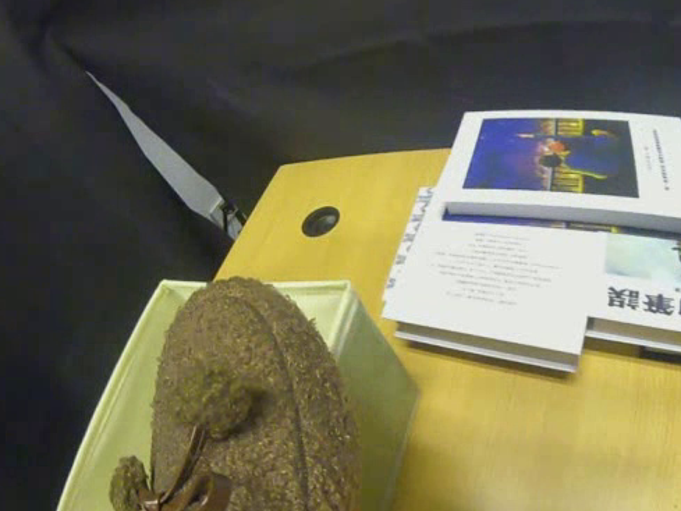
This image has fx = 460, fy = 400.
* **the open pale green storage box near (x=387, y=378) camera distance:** 0.315m.
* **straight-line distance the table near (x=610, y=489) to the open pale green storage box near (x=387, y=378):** 0.204m.
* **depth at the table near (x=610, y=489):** 0.258m.
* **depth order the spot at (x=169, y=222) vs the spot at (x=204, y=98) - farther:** The spot at (x=169, y=222).
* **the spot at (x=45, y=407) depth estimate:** 0.717m.
